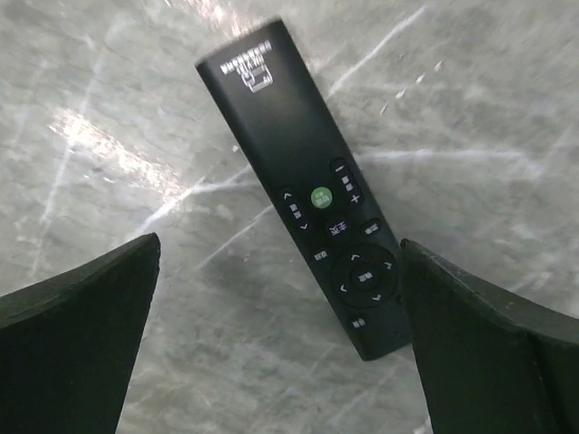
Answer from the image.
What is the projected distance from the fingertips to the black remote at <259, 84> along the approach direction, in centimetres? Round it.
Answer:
6 centimetres more.
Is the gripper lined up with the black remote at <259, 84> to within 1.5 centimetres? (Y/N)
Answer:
N
